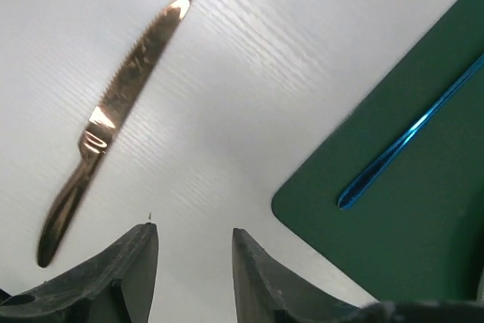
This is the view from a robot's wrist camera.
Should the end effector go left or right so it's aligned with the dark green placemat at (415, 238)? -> right
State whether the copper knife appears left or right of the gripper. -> left
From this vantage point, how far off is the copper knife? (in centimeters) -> 24 cm
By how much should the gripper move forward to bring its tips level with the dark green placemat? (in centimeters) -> 6 cm
